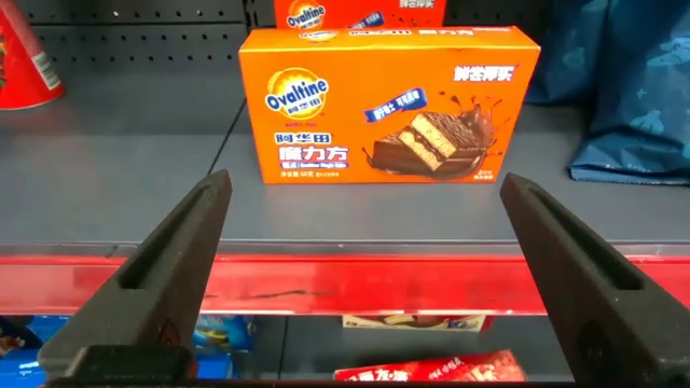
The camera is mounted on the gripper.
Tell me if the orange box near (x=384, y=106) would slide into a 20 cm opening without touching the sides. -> Yep
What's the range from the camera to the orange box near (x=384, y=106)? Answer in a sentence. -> I'd say 23.8 cm.
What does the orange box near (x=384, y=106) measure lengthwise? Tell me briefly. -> Roughly 18.4 cm at its longest.
